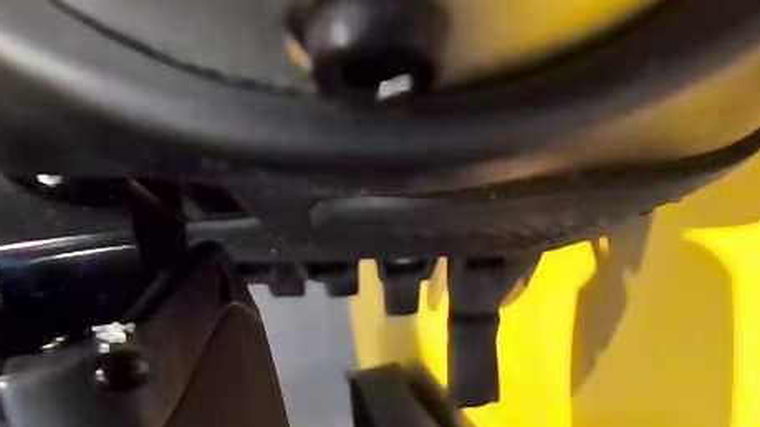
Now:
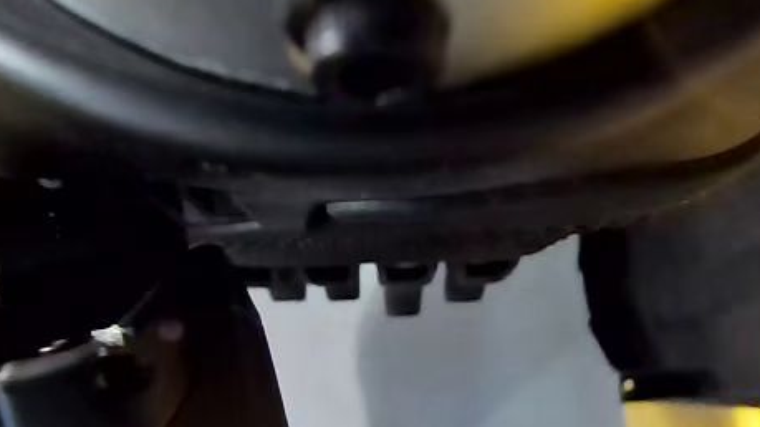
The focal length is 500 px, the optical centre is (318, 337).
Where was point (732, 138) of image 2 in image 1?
on the gripper
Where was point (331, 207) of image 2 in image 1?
on the gripper
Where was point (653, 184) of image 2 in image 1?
on the gripper
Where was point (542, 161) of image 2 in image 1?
on the gripper
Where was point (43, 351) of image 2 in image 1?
on the gripper
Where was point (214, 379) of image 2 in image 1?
on the gripper
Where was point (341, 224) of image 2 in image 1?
on the gripper
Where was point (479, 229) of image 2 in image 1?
on the gripper
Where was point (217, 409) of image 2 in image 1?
on the gripper
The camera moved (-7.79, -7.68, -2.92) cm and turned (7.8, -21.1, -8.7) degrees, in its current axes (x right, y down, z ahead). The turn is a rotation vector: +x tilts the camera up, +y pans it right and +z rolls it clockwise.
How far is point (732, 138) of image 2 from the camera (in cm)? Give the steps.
In image 1: it moves with the camera, so can't triangulate
Estimated depth ≈ 6.3 cm
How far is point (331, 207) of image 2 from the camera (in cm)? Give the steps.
In image 1: it moves with the camera, so can't triangulate
Estimated depth ≈ 7.1 cm
